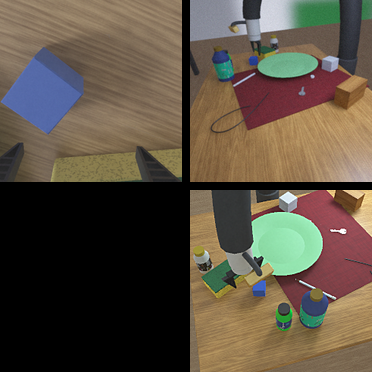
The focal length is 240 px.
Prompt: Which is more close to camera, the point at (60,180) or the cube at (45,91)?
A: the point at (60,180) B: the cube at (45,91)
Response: B

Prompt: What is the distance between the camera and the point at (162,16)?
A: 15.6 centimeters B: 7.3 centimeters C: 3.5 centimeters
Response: A

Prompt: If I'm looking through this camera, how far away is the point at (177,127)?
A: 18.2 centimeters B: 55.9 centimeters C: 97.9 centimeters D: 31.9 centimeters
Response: A

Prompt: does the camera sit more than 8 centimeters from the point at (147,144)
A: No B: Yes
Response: B

